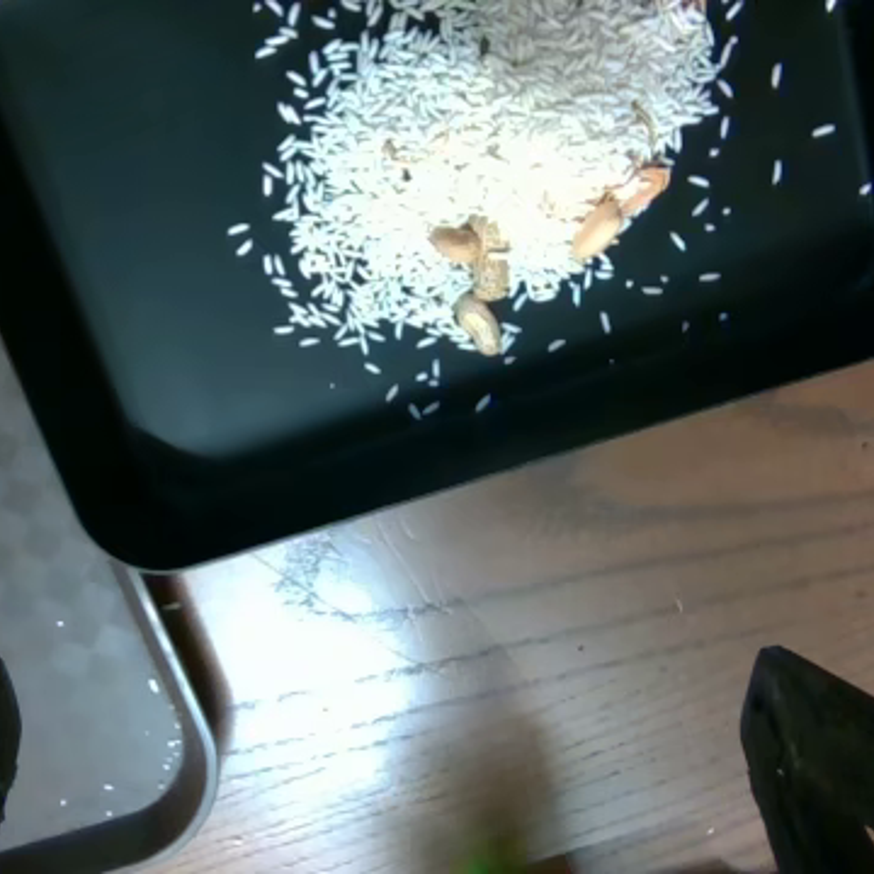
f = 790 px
Teleop check — nudging the hand 10cm forward, would it still be short of the black tray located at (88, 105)?
Yes

right shift needed to reach the black tray?
No

How far vertically does the black tray sit from the gripper's forward line, in the gripper's own frame (centimetres)? Reply in plain English.
Relative to where the jaws point in the wrist view, the black tray is 6.3cm up.

